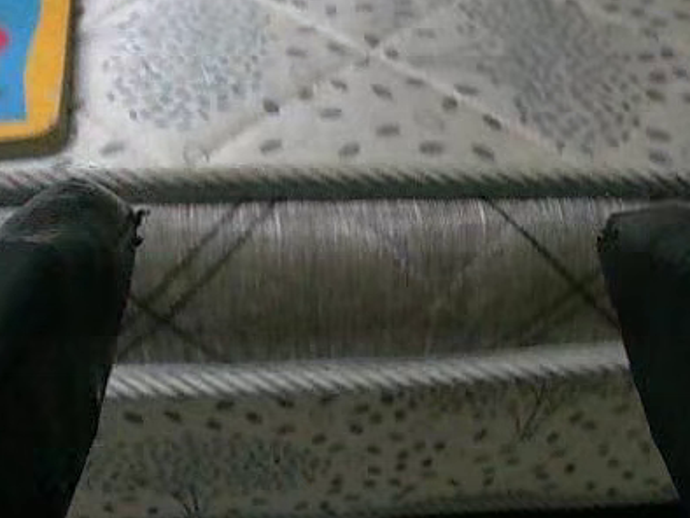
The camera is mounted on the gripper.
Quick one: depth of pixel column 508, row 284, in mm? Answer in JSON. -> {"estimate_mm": 254}
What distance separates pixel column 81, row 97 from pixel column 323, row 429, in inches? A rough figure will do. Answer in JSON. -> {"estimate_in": 6}
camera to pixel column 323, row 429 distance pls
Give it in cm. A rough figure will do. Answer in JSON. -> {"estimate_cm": 29}
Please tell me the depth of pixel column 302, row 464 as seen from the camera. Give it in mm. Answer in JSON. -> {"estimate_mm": 318}
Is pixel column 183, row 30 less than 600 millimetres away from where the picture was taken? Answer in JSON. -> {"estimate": true}
